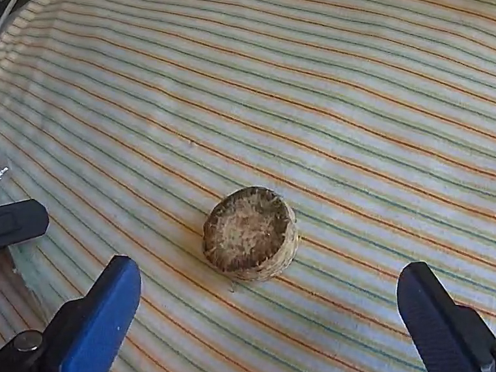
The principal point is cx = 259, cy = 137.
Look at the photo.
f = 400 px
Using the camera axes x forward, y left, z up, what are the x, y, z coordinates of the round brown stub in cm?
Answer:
(14.3, 0.4, -2.9)
